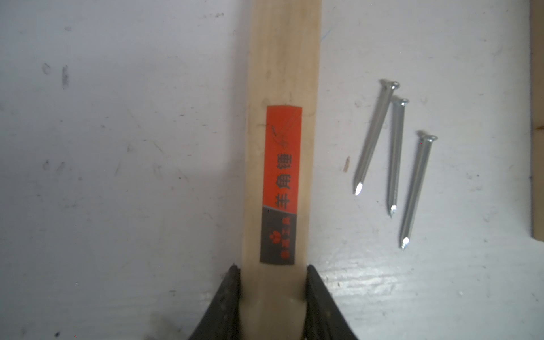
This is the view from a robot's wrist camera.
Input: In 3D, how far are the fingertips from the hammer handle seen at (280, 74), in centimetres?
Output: Roughly 8.9 centimetres.
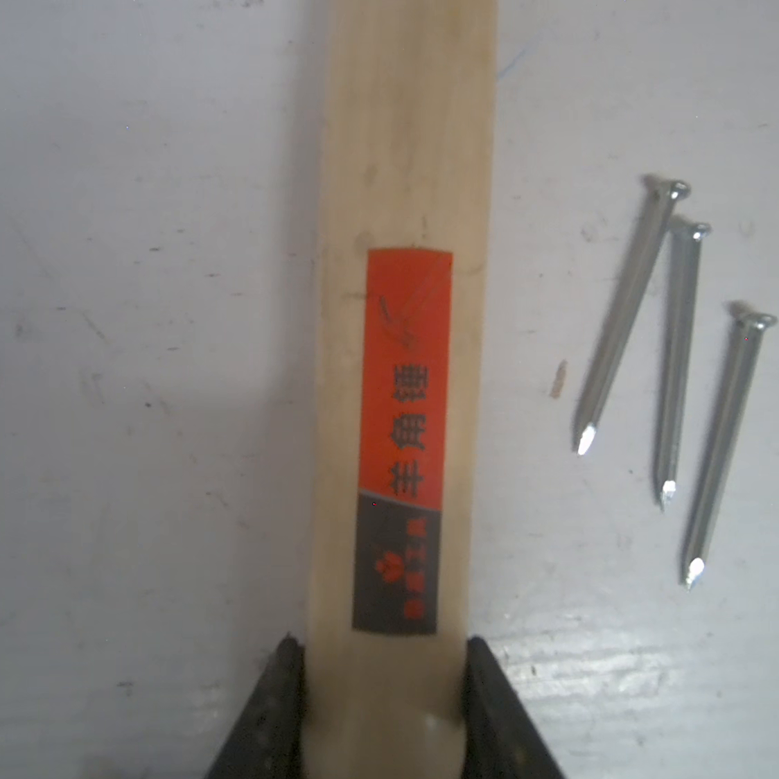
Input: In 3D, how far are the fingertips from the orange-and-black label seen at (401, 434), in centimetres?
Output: Roughly 4.6 centimetres.
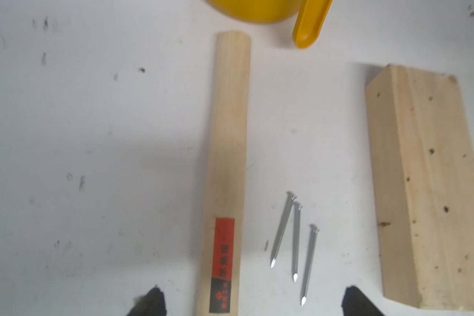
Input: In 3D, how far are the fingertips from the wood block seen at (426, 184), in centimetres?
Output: Roughly 18.4 centimetres.
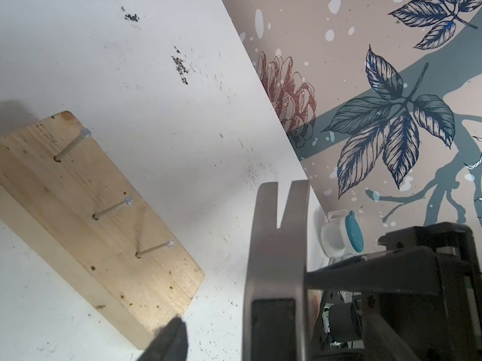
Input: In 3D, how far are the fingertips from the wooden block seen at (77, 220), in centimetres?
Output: Roughly 20.2 centimetres.
